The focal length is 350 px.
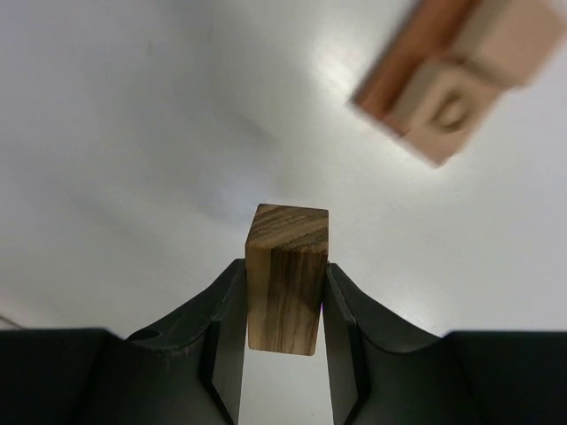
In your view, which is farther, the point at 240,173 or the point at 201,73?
the point at 240,173

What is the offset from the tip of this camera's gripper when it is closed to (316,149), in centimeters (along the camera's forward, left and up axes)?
(6.3, -1.9, 6.3)

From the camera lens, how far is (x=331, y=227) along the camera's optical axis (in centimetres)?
23.5

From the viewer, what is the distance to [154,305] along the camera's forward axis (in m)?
0.26

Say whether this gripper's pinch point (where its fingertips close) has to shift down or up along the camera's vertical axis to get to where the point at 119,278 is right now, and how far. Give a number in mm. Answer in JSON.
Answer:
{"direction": "down", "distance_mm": 23}

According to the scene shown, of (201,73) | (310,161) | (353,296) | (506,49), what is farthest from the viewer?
(310,161)

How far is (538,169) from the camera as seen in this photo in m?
0.22

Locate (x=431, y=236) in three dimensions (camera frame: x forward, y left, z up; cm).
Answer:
(23.9, -9.7, -1.4)

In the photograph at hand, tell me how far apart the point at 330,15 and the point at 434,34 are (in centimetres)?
5.4

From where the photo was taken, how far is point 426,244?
0.791 feet

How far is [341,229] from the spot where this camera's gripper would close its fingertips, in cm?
9.5

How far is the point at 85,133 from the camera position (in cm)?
20.6

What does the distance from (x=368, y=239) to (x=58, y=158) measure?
205 millimetres

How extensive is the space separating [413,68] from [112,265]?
9.06 inches

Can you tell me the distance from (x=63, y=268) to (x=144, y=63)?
0.16 m

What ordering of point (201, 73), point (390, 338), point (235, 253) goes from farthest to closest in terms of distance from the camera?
point (235, 253) > point (201, 73) > point (390, 338)

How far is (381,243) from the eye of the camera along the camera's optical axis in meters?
0.24

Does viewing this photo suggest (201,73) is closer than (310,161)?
Yes

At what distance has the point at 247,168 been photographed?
0.22 meters

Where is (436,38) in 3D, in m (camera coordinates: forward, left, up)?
(0.174, -0.074, 0.090)

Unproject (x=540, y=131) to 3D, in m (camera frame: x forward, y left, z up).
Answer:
(0.208, -0.151, 0.051)

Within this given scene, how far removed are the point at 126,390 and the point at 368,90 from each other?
7.09 inches

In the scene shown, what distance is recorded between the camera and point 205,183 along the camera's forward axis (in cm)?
22.1

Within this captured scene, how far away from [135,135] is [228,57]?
0.07 metres

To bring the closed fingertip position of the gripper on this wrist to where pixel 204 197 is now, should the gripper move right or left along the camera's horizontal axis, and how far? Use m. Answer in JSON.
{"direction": "left", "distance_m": 0.052}

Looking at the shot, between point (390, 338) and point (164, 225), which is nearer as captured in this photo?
point (390, 338)

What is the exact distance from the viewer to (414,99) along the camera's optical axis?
0.587 ft
